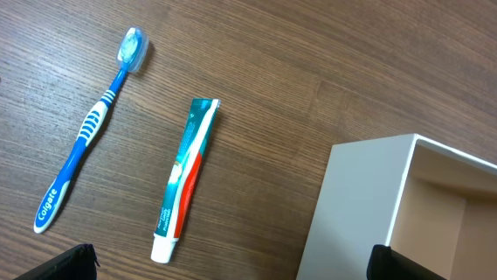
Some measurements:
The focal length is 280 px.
> A stop to keep the toothpaste from being dragged toward the gripper should go on which side of the toothpaste, right or left, in the camera's view?
[A] right
[B] left
A
> Taking the gripper as zero, is the toothpaste's sideways error toward the camera's left or right?
[A] right
[B] left
B
